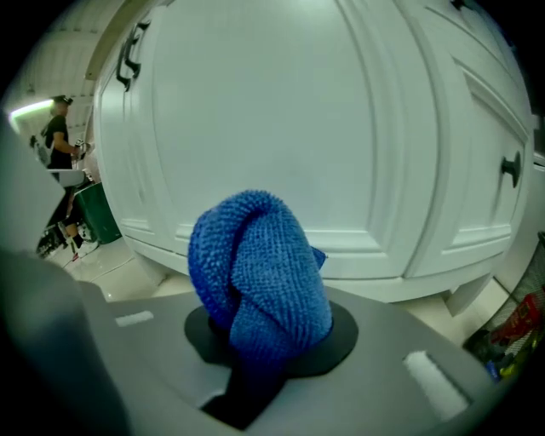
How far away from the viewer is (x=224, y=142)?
8.1cm

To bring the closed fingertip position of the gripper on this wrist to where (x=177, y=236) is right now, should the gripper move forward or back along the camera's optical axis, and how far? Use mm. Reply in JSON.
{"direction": "forward", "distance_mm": 30}

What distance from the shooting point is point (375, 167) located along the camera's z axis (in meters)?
0.06

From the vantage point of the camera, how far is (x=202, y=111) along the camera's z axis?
73 mm

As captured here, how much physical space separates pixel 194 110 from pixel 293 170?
0.09 meters

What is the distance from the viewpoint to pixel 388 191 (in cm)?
6.6

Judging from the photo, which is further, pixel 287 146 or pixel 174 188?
pixel 174 188

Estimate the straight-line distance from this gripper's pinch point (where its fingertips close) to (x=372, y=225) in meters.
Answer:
0.10

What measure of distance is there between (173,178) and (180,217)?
0.04 meters

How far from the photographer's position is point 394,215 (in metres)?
0.07

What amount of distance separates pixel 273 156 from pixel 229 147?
0.03 metres

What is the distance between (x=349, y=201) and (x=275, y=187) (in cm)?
5.3

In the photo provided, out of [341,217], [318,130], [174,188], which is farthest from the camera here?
[174,188]

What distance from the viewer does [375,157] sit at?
61 millimetres

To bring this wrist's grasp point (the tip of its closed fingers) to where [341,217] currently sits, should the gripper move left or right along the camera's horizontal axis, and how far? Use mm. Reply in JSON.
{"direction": "right", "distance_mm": 55}

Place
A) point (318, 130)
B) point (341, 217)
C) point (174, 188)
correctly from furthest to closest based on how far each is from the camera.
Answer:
1. point (174, 188)
2. point (341, 217)
3. point (318, 130)

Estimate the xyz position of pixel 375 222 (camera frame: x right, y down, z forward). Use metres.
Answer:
(0.074, 0.005, 0.080)

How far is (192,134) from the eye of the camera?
0.271 feet

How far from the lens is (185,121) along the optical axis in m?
0.08

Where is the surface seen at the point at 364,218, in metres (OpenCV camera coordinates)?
(0.065, 0.002, 0.082)

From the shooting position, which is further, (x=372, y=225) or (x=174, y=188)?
(x=174, y=188)

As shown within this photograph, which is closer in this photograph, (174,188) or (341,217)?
(341,217)

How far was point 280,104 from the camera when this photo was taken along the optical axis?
0.06 m

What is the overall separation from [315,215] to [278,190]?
0.107 ft

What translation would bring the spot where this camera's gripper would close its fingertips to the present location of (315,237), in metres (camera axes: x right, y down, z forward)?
(0.043, -0.035, 0.002)

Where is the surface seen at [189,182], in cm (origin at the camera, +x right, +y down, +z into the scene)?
(-7.8, -3.1, 10.3)
